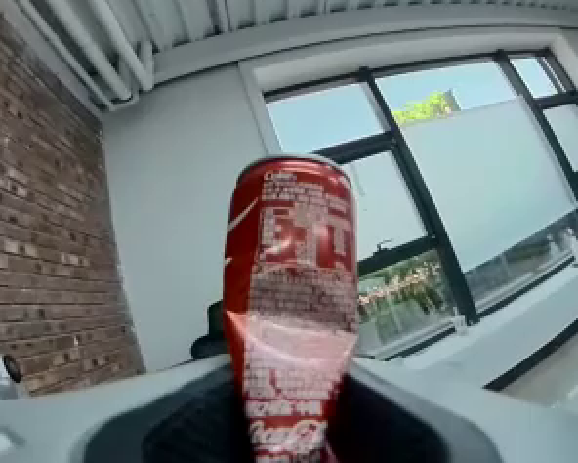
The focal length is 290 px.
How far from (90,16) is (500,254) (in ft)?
10.776

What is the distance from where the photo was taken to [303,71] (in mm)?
2068

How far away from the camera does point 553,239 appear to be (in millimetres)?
2076

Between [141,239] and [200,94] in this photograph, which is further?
[200,94]

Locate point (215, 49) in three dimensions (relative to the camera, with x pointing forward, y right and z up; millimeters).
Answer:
(1797, -516, 1251)

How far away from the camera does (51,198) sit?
3.659 feet

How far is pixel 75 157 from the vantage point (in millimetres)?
1377

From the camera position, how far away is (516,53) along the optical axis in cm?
242.4

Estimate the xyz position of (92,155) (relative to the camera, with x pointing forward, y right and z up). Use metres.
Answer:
(1.582, -1.206, 0.452)

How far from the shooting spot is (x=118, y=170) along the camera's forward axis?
5.690ft

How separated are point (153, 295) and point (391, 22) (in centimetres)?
256.2

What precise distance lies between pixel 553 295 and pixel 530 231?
67.3 centimetres

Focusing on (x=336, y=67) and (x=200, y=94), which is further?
(x=336, y=67)

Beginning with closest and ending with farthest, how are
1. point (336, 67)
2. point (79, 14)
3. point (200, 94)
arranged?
point (79, 14), point (200, 94), point (336, 67)

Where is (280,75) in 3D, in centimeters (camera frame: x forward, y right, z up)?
(203.4, -7.1, 117.2)

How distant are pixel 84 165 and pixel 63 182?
0.962ft

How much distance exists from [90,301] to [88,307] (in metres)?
0.037

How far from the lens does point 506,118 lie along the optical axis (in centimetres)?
227.6

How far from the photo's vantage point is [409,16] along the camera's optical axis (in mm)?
1920

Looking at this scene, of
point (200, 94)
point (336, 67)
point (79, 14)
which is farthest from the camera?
point (336, 67)

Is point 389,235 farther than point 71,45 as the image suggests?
Yes

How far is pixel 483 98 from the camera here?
2.318 meters

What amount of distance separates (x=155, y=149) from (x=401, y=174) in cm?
174.6
